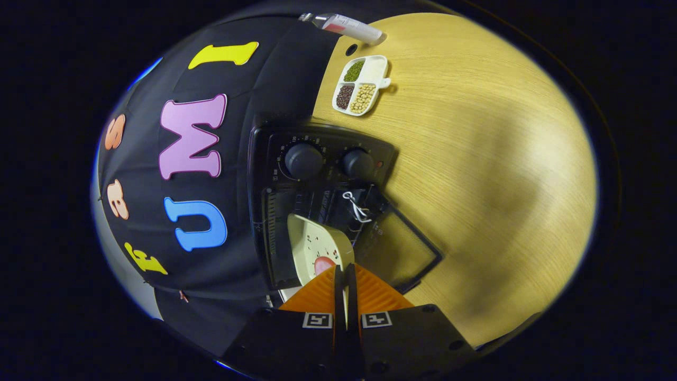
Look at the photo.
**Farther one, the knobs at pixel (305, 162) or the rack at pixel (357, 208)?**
rack

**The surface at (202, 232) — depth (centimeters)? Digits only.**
61.3

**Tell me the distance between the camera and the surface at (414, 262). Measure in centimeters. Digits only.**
22.5

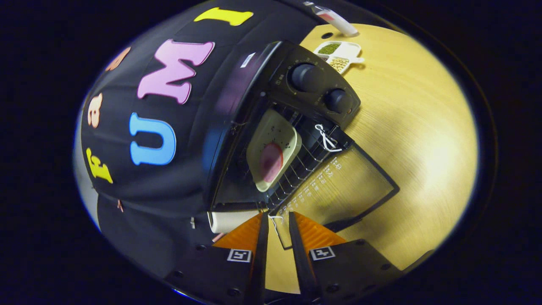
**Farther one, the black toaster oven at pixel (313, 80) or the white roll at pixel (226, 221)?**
white roll

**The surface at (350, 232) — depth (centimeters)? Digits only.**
18.6

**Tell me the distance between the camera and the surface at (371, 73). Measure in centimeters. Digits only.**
17.5

